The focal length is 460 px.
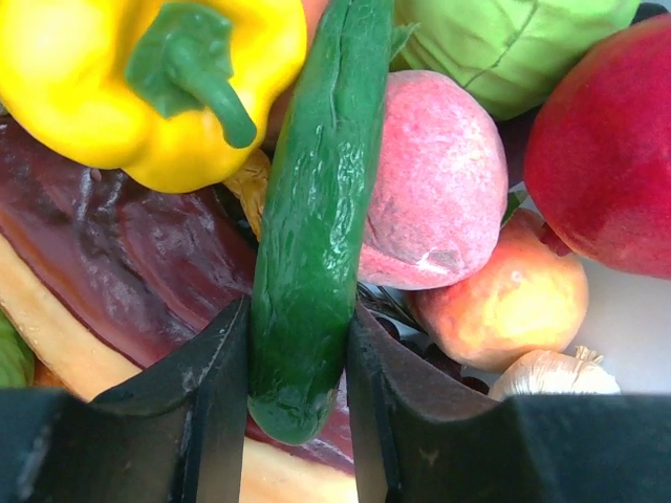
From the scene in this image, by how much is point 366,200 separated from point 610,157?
0.200ft

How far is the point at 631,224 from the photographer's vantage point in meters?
0.119

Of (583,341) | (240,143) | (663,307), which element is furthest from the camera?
(583,341)

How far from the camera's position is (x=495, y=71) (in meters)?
0.147

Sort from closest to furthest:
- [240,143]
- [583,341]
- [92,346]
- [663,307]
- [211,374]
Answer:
[211,374] < [240,143] < [92,346] < [663,307] < [583,341]

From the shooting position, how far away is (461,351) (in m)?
0.179

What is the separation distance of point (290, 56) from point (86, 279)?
0.097 m

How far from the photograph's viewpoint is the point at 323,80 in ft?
0.370

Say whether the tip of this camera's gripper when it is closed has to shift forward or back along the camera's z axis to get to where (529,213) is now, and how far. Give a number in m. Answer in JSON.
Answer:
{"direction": "forward", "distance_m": 0.034}

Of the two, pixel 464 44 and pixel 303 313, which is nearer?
pixel 303 313

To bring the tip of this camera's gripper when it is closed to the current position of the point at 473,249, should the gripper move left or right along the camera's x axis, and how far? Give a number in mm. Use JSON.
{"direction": "right", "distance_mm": 55}

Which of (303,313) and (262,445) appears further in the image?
(262,445)

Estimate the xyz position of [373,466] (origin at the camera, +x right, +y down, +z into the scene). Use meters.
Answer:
(0.007, 0.040, 0.084)

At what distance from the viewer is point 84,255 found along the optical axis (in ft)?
0.474

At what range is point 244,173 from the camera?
5.89 inches

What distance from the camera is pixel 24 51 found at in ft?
0.281

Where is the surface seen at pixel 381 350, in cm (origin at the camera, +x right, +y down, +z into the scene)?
(1.0, 2.2, 10.0)

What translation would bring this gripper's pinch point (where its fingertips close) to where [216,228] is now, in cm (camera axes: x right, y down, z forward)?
(-2.8, -2.8, 0.4)

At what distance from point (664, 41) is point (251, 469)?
0.561 feet

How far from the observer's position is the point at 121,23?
91 millimetres

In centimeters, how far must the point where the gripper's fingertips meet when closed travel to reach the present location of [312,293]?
3.6

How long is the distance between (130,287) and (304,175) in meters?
0.077

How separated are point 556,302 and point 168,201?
0.468 feet

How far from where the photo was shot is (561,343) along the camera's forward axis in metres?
0.175

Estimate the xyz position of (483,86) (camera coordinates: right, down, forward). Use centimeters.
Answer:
(4.9, -5.4, 15.3)

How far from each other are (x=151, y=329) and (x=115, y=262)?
25 millimetres

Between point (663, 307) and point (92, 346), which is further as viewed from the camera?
point (663, 307)
